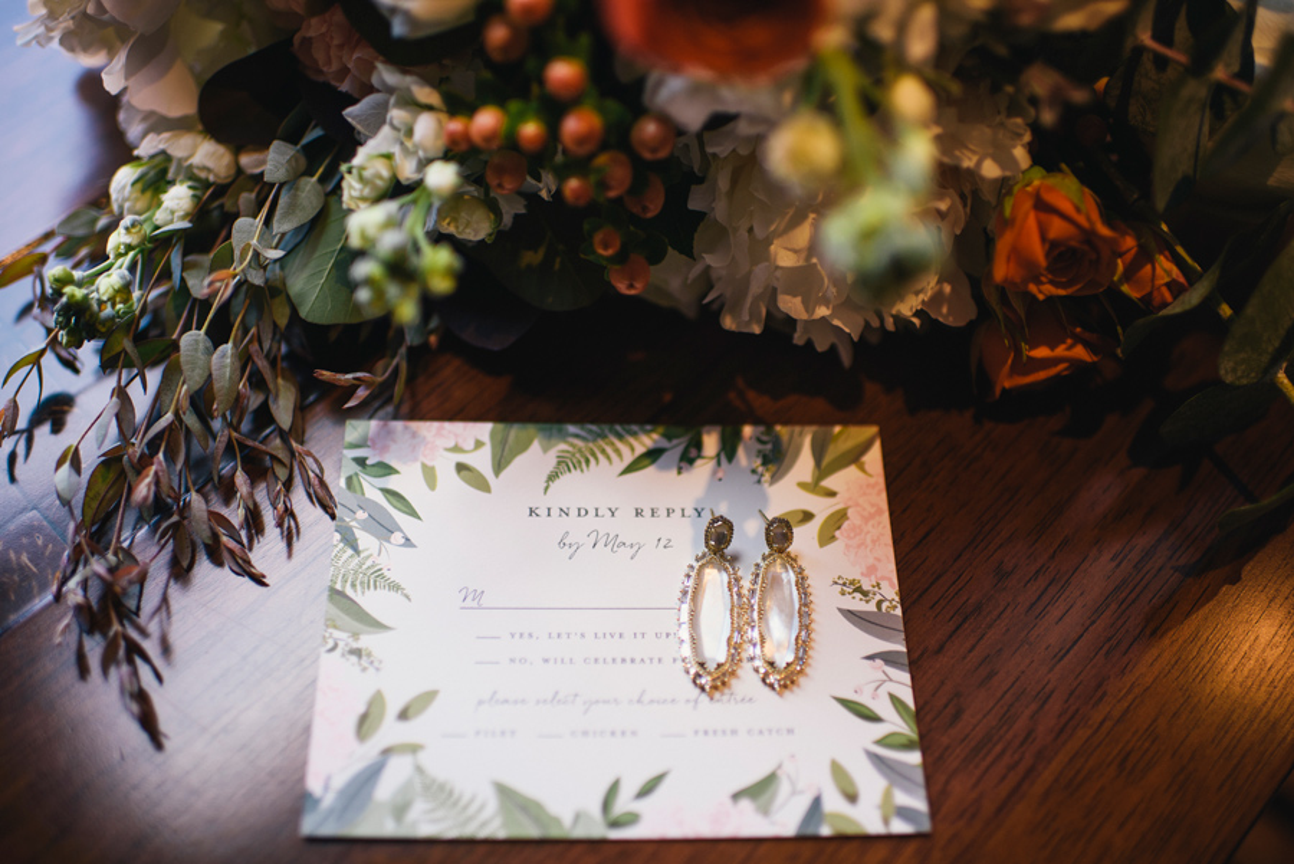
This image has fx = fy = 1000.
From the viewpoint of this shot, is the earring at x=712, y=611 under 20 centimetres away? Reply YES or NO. NO
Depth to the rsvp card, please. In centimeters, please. 24.2
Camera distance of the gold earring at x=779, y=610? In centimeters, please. 24.8
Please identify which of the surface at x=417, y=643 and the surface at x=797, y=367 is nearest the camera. surface at x=417, y=643
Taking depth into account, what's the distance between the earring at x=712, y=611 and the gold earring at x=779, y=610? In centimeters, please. 1.7
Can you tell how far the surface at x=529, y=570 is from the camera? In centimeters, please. 25.0
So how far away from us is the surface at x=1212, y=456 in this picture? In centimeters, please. 27.5
